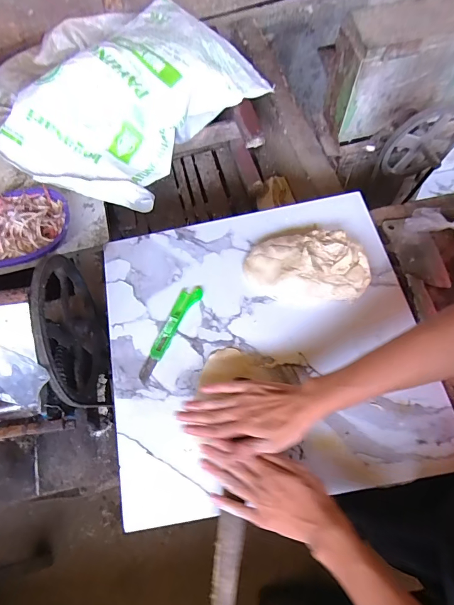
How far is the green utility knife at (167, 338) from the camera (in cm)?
62.9
